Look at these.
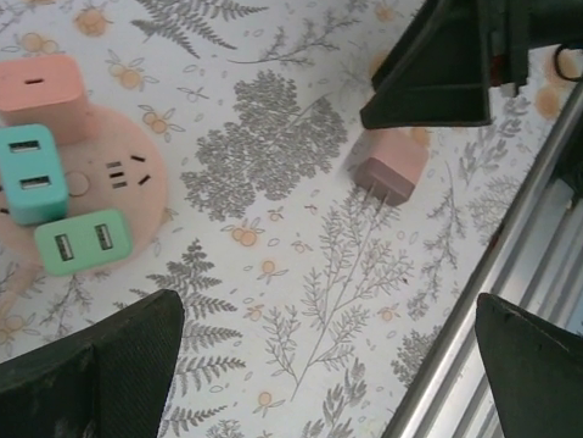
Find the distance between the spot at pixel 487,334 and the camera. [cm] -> 13.0 cm.
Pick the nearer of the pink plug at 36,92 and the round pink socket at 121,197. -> The pink plug.
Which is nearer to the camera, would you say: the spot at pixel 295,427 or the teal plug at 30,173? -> The teal plug at 30,173.
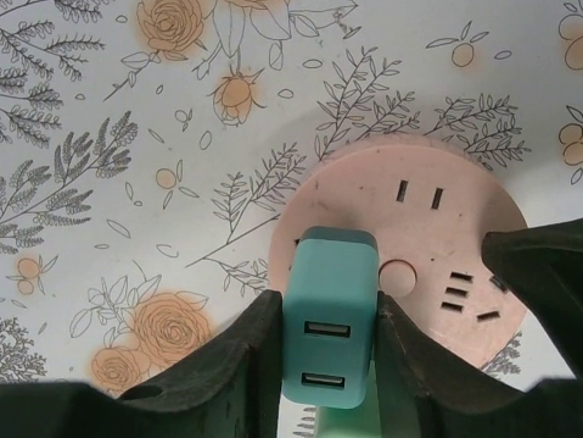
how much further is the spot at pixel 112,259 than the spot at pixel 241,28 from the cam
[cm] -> 4.1 cm.
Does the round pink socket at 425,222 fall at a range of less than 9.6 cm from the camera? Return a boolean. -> False
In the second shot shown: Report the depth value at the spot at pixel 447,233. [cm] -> 16.9 cm.
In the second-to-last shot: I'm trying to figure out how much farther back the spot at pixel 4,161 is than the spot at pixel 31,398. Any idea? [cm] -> 15.4 cm.
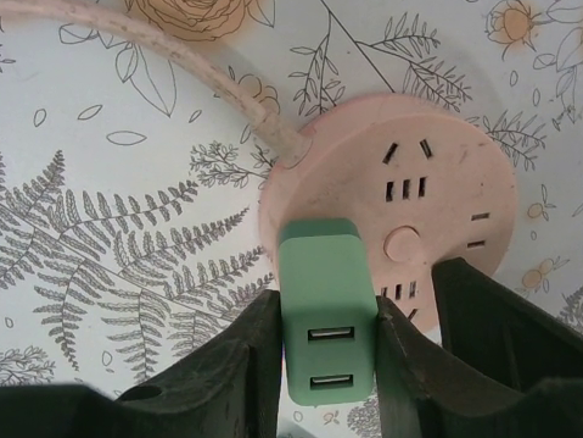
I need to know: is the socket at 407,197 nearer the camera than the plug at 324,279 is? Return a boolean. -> False
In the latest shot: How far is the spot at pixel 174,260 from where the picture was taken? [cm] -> 19.5 cm.
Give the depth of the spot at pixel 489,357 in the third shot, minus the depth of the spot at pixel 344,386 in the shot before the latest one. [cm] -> 2.9 cm.
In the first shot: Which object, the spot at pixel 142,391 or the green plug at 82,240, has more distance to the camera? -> The green plug at 82,240.
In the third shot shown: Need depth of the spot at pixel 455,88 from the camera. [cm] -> 18.8 cm.
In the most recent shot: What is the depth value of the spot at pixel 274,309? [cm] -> 13.1 cm.
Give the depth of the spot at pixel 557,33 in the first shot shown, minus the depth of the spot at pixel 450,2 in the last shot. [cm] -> 8.8 cm.
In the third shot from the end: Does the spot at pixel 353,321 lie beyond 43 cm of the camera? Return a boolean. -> False
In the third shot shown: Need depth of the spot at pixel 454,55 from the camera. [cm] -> 18.2 cm.
